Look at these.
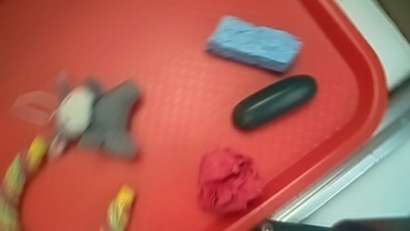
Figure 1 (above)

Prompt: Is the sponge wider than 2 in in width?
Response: no

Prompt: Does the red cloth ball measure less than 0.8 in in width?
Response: no

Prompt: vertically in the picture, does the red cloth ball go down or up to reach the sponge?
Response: up

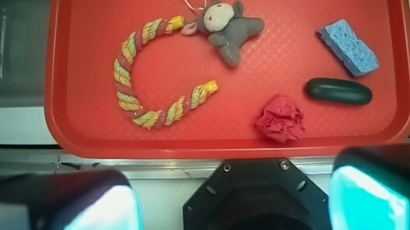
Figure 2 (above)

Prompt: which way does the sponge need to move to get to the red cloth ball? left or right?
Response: left

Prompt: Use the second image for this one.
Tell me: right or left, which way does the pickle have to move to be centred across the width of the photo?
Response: left

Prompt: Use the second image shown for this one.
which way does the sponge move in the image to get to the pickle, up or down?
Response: down

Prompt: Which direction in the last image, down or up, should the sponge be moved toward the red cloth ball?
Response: down

